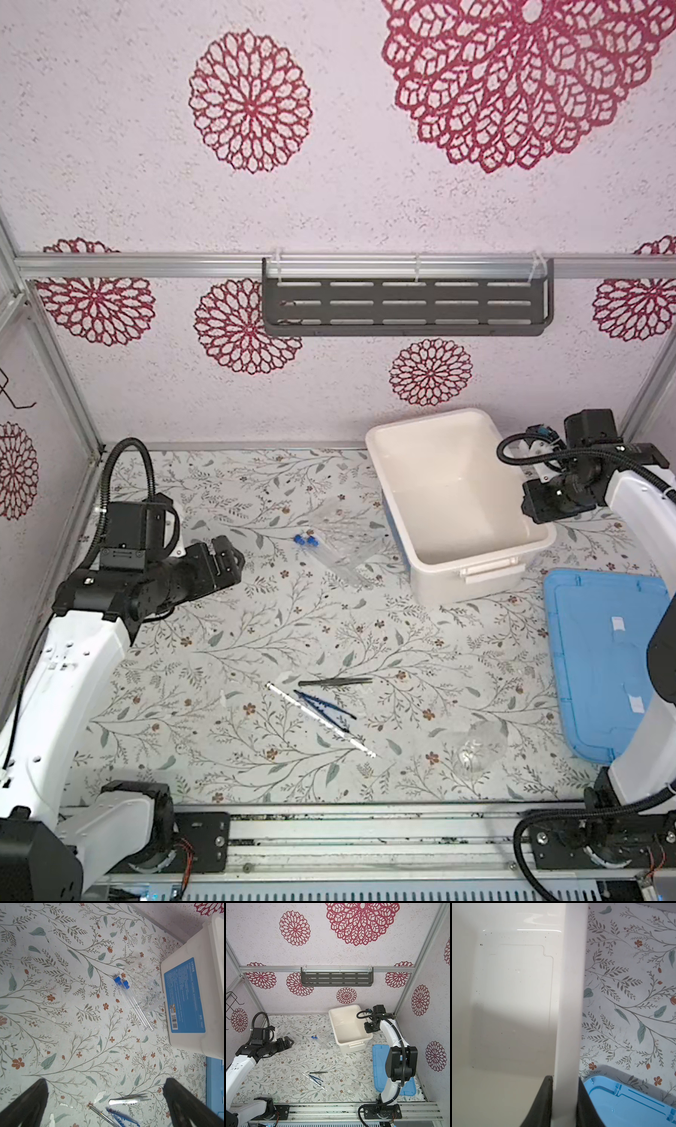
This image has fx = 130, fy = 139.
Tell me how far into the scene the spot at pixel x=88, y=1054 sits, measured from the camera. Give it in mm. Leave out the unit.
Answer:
282
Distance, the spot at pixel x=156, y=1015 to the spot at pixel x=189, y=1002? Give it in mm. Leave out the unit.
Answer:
96
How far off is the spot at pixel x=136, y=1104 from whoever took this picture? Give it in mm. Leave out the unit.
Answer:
328
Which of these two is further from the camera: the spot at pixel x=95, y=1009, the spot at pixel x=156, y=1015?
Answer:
spot at pixel x=156, y=1015
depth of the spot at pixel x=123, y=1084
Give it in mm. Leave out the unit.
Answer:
317
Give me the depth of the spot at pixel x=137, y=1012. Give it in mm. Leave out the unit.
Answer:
361
